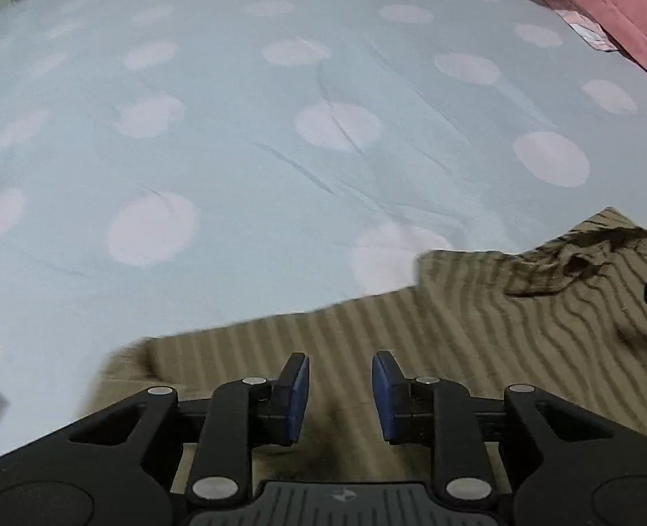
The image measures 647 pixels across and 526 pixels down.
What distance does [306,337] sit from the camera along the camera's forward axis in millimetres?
219

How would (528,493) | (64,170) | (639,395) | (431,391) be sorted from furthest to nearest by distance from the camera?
1. (64,170)
2. (639,395)
3. (431,391)
4. (528,493)

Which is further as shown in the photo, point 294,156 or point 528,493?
point 294,156

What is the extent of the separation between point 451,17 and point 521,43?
9.7cm

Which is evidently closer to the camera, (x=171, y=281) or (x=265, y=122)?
(x=171, y=281)

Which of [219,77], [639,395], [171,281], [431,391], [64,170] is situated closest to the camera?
[431,391]

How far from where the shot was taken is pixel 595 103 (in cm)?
38.0

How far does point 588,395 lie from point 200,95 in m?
0.381

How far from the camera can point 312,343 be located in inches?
8.55

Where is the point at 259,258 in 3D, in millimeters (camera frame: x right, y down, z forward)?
(-39, -3, 265)

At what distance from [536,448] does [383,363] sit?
70 millimetres

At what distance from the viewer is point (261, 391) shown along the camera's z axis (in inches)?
4.14

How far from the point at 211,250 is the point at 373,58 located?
10.56 inches

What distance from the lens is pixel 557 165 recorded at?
319 mm

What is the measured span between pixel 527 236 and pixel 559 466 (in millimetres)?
243

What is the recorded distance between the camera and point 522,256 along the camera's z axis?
0.791 ft

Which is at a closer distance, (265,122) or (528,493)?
(528,493)

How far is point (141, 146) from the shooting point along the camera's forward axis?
0.328 meters

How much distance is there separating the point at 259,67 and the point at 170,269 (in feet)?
0.776

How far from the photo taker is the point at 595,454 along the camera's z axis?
6.1 cm

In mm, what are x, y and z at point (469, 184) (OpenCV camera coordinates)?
(107, -58, 302)

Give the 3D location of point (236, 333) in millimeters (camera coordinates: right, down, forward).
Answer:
(-46, 37, 221)

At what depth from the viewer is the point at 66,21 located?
1.686ft
